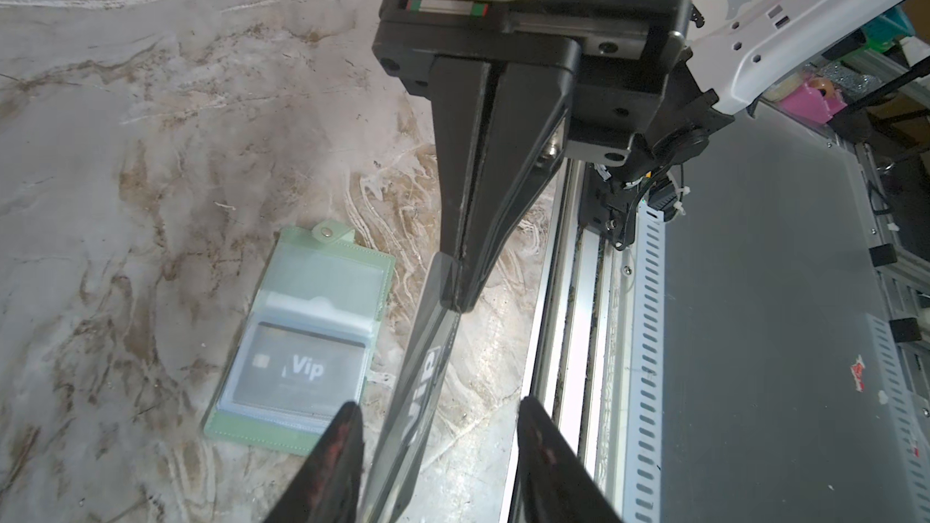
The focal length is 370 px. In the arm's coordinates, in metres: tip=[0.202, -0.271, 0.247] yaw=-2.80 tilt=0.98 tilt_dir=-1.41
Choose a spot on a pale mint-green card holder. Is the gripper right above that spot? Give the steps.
Pale mint-green card holder: at (311, 328)
Spot straight below the gripper: (356, 426)
Gap right in the picture ≈ -0.044 m
Gap up in the picture ≈ 0.065 m
Picture right, in the arm's axes = (cos(yaw), sin(yaw)) = (cos(-2.80), sin(-2.80)) = (-0.942, -0.335)
Picture up, in the arm's axes = (-sin(yaw), cos(yaw)) = (0.335, -0.942)
Move = gap right · picture right + gap up · picture up = -0.044 · (-0.942, -0.335) + 0.065 · (0.335, -0.942) = (0.063, -0.046) m
Goal = tip + move = (0.202, -0.271) + (0.063, -0.046) = (0.265, -0.317) m
Length of the move = √(0.063² + (-0.046)²) = 0.078 m
Lined up (within 0.02 m)? 0.078 ≥ 0.02, so no
